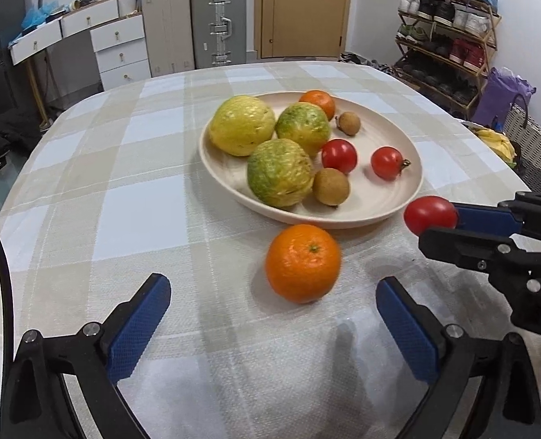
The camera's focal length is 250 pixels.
- depth of the surface at (126, 385)
Answer in a sentence.
- The range from the camera to the surface at (126, 385) is 117 millimetres.
- If you measured straight from the surface at (392, 365) to the surface at (399, 215) with a ruler, what would you get? Answer in a sentence.
- The surface at (399, 215) lies at a distance from the surface at (392, 365) of about 138 millimetres.
- Which has the larger distance to the camera, the surface at (309, 298) or the surface at (193, 260)? Answer in a sentence.
- Between the surface at (193, 260) and the surface at (309, 298), the one that lies farther from the camera is the surface at (193, 260).
- Is the separation between the surface at (392, 365) and the camera under 200 millimetres? Write 1 for yes and 0 for no.
- 1
